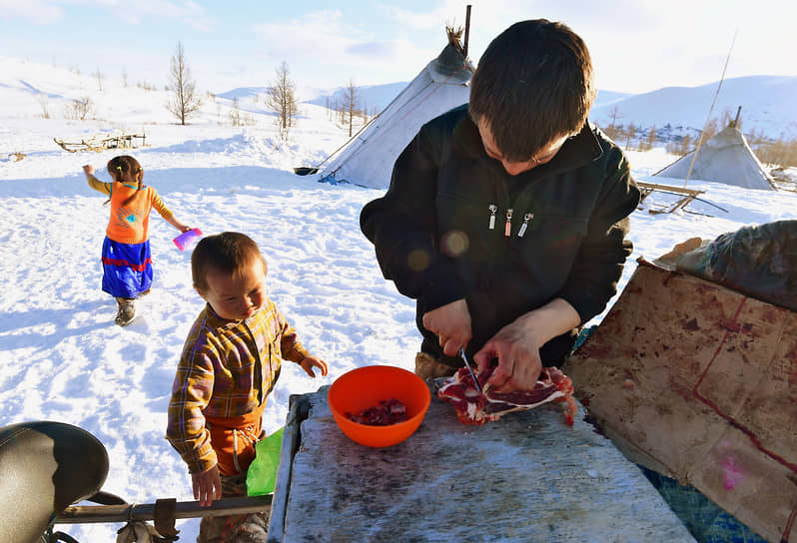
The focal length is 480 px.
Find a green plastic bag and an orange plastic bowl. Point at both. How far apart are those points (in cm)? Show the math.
Green plastic bag: at (265, 465), depth ≈ 118.1 cm
Orange plastic bowl: at (371, 395), depth ≈ 109.4 cm
Difference in the image plane ≈ 32.8 cm
Depth difference = 118.1 − 109.4 = 8.7 cm
Straight-line distance = √(difference in the image plane² + depth difference²) = √(32.8² + 8.7²) = 33.9 cm
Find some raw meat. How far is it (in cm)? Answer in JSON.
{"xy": [504, 400], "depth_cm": 103.8}
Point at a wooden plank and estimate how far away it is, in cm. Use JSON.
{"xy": [149, 510], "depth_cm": 111.0}
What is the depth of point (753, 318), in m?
1.13
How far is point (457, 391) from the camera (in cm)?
107.6
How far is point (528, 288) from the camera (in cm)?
112.1
